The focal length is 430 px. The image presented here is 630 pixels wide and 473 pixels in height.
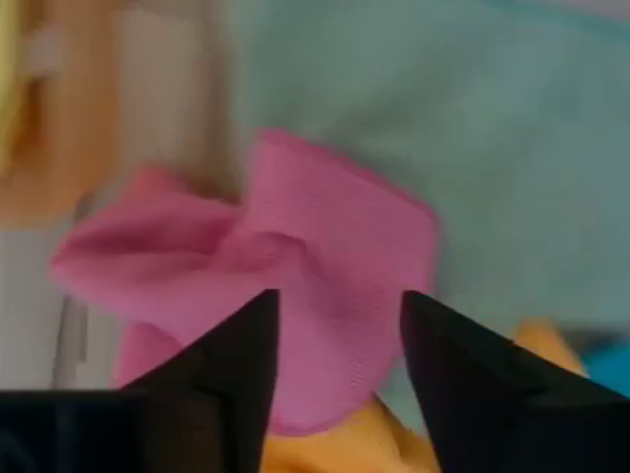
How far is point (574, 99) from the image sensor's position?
20.0 centimetres

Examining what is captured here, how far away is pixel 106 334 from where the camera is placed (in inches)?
9.48

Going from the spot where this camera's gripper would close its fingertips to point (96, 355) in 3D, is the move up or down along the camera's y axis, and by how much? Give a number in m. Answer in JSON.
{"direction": "down", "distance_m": 0.049}

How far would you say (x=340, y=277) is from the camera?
0.148m

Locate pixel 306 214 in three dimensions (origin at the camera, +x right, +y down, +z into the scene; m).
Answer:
(-0.003, -0.007, 0.144)

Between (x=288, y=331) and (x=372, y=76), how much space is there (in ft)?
0.375

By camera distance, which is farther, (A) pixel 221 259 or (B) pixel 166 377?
(A) pixel 221 259

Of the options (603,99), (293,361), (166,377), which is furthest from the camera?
(603,99)

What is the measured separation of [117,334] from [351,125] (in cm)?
17.5

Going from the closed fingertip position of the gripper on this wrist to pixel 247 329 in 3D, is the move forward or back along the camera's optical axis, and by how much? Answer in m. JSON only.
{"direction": "back", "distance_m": 0.031}

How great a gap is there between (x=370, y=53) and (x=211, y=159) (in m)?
0.093

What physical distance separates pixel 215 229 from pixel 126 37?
0.346 feet

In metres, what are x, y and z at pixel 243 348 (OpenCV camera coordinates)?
(-0.012, 0.019, 0.071)

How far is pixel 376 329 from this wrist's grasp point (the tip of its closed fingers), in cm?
4.9

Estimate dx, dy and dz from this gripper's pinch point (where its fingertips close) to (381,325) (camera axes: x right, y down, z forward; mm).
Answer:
(15, 12, 46)

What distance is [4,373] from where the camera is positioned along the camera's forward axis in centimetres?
24.6

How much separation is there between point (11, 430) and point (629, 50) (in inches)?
10.37

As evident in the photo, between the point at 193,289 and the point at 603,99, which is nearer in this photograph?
the point at 193,289

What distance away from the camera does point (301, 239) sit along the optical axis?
0.467 ft

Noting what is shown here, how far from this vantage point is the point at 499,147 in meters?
0.200

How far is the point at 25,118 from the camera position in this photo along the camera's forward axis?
20.9 cm

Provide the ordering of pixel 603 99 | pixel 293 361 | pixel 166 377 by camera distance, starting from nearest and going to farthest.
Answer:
1. pixel 166 377
2. pixel 293 361
3. pixel 603 99

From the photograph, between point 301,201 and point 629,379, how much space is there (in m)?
0.221

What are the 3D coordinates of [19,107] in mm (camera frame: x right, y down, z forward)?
(-146, -64, 206)

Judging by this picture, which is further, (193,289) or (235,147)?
(235,147)

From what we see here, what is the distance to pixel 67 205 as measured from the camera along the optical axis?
0.724 feet

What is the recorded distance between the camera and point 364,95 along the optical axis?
186 mm
